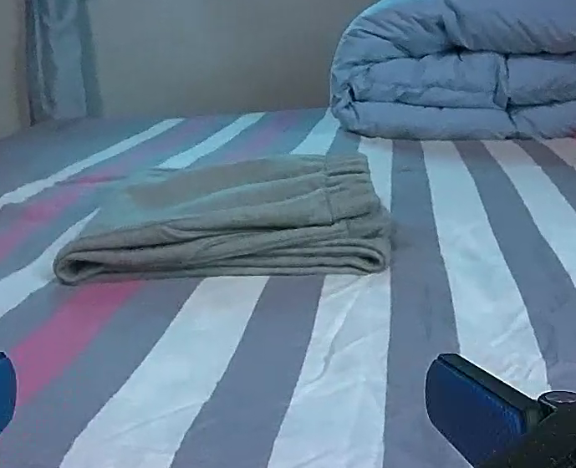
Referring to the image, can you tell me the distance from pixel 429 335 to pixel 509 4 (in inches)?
30.87

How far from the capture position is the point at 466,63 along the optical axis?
103.5 cm

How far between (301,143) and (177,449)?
800 millimetres

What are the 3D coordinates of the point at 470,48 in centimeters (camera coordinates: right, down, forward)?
(32.5, -32.0, 103.3)

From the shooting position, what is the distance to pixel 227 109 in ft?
6.542

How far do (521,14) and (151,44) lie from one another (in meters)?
1.324

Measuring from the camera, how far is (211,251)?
0.533 meters

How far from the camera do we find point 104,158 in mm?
1071

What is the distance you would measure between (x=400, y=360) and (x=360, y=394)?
45mm

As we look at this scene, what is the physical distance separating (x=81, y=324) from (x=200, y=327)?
3.63 inches

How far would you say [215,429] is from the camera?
0.324 m

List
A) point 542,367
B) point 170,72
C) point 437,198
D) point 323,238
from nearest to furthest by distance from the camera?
point 542,367, point 323,238, point 437,198, point 170,72

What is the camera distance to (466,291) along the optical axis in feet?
1.558

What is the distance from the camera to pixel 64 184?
0.917 metres

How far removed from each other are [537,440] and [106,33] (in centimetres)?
210.3

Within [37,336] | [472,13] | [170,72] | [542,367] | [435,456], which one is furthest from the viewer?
[170,72]

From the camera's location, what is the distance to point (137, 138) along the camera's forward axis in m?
1.263

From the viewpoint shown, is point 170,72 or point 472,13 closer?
point 472,13

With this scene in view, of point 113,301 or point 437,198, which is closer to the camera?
point 113,301

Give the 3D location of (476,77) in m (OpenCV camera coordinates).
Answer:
(0.331, -0.268, 1.030)

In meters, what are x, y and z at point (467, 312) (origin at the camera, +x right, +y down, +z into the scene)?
(0.132, 0.058, 0.444)

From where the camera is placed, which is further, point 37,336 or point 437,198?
point 437,198

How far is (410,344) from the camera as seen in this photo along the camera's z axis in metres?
0.402
